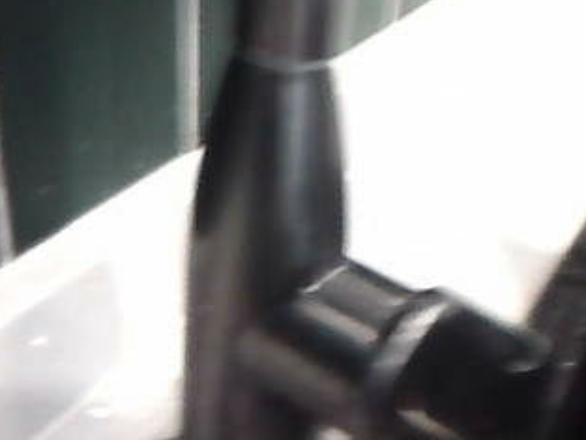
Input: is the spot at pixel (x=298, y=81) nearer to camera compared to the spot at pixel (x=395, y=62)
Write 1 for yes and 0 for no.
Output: 1
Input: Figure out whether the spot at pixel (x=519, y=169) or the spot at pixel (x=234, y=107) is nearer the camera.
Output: The spot at pixel (x=234, y=107)
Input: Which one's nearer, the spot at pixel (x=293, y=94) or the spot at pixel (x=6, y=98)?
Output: The spot at pixel (x=293, y=94)
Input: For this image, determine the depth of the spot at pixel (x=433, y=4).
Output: 45.1 cm
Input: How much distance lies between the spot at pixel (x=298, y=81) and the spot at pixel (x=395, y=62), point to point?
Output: 24.4 cm
